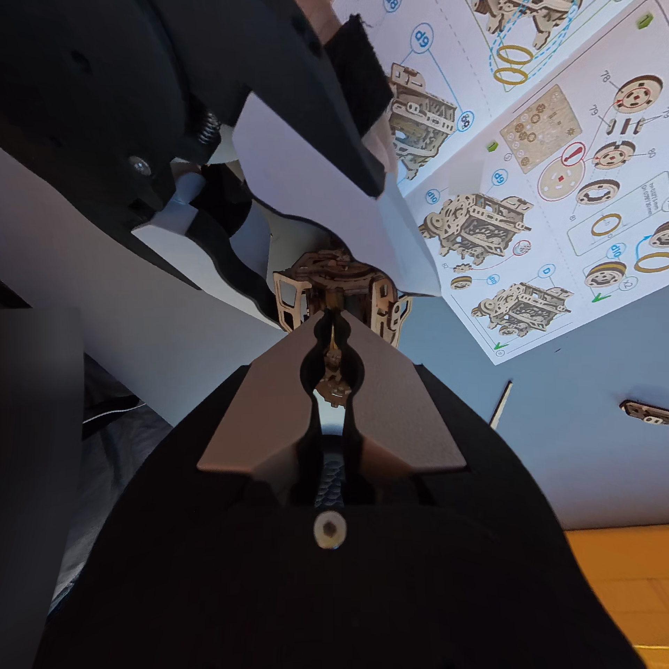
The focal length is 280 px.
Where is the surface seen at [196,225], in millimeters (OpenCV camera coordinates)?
(-56, -44, 113)

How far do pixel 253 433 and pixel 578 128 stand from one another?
0.21 m

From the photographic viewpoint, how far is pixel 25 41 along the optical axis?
60 millimetres

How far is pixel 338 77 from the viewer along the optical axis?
0.08 meters

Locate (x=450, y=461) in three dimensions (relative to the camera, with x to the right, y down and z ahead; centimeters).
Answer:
(2.7, 3.0, 6.5)

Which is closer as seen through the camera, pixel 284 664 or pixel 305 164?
pixel 284 664

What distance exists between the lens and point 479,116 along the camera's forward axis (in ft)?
0.47

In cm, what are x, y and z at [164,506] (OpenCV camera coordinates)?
(-3.5, 3.5, 5.8)

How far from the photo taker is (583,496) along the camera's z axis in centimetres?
31.3

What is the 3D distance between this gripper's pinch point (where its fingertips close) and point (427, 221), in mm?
86

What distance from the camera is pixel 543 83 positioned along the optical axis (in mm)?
135

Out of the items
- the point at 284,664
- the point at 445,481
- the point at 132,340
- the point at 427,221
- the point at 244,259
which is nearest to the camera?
the point at 284,664

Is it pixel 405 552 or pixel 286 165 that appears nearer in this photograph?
pixel 405 552

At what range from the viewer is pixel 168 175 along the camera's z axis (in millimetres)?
97

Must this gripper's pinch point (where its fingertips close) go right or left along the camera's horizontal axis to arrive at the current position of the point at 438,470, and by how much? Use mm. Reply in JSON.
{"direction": "right", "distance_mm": 25}

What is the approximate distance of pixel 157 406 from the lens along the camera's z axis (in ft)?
1.02

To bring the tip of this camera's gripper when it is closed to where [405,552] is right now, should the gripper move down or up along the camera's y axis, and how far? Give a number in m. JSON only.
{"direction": "down", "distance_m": 0.050}

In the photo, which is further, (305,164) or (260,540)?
(305,164)

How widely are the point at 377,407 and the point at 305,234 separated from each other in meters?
0.14

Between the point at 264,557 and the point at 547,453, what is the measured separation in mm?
336

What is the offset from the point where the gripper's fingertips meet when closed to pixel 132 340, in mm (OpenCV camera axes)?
(-187, 19, 108)

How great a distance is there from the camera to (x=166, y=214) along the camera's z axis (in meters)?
0.11

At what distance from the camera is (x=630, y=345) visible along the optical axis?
0.21m

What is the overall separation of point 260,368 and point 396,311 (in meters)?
0.07

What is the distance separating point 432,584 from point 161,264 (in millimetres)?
147

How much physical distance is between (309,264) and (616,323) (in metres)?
0.22

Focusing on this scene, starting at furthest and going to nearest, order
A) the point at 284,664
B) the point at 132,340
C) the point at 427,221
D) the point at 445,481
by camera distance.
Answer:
the point at 132,340 > the point at 427,221 > the point at 445,481 > the point at 284,664
